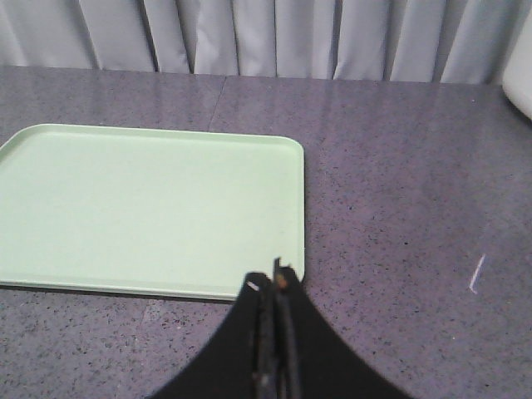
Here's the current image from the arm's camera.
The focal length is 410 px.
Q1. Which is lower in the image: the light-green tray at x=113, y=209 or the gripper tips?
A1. The gripper tips are lower in the image.

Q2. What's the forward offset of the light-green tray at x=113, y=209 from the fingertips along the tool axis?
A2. Something like 0.30 m.

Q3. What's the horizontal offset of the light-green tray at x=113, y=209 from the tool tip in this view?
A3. 0.16 m to the left to line up with the light-green tray at x=113, y=209.

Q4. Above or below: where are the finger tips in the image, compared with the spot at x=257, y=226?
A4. In the image, the finger tips are below the spot at x=257, y=226.

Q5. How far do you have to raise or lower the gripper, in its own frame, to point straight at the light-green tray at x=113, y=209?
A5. The TCP, moving up or down in the end effector's frame to center on the light-green tray at x=113, y=209, needs to go 0.10 m down.

